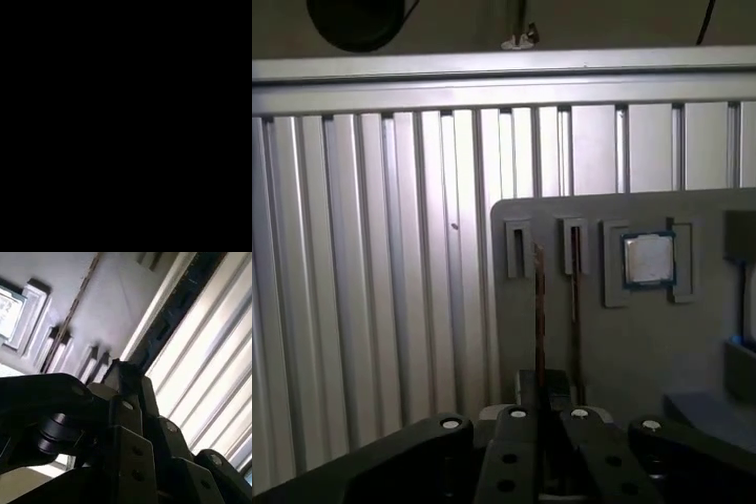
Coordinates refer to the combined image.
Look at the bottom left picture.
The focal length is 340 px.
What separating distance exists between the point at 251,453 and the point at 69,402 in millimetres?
282

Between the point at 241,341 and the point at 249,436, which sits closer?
the point at 241,341

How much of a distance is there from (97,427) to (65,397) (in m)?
0.015

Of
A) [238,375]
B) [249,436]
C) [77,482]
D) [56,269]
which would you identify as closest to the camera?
[77,482]

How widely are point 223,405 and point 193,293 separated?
0.187 m

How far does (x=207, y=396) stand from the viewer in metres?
0.307

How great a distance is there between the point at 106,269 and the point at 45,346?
75 millimetres

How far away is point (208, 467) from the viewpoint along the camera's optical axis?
0.109 m

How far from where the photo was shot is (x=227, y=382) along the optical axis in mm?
302

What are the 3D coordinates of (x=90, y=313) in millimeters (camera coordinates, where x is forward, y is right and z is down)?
(266, -28, -50)

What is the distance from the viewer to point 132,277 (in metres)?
0.257

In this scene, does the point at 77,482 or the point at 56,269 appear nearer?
the point at 77,482

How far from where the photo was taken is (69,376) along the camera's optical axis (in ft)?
0.375

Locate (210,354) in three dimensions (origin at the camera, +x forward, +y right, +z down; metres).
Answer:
(0.290, 0.072, -0.020)

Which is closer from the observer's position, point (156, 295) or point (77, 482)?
point (77, 482)

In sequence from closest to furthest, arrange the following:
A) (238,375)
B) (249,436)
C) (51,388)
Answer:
(51,388) → (238,375) → (249,436)

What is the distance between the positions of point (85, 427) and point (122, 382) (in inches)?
1.53

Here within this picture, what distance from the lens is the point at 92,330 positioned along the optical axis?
0.272 meters

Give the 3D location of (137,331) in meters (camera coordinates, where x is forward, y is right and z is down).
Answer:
(0.278, 0.009, -0.038)

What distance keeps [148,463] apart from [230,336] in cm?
22.1

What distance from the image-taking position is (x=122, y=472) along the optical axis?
78 millimetres

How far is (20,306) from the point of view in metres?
0.252

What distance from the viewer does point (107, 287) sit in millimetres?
259
